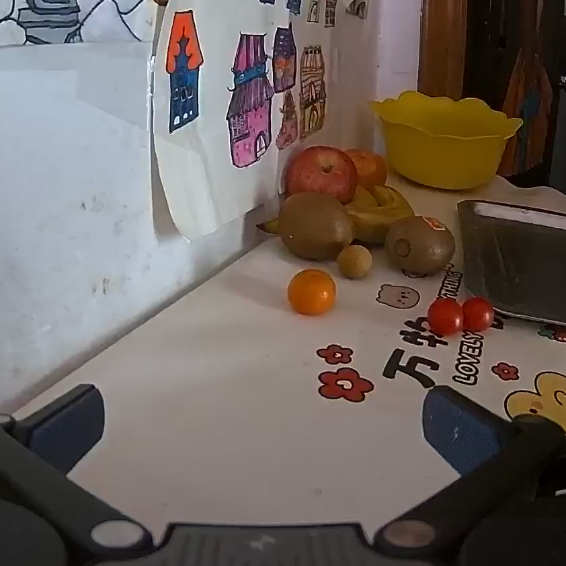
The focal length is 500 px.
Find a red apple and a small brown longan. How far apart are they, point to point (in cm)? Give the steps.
Red apple: pixel (321, 171), depth ≈ 47.6 cm
Small brown longan: pixel (355, 261), depth ≈ 38.6 cm
Difference in the image plane ≈ 9.1 cm
Depth difference = 47.6 - 38.6 = 9.0 cm
Total distance = √(difference in the image plane² + depth difference²) = √(9.1² + 9.0²) = 12.8 cm
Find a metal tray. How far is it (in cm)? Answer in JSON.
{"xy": [562, 267], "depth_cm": 42.9}
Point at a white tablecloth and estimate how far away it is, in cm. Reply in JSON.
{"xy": [246, 408], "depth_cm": 25.0}
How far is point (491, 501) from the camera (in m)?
0.064
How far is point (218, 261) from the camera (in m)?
0.406
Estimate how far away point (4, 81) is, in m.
0.190
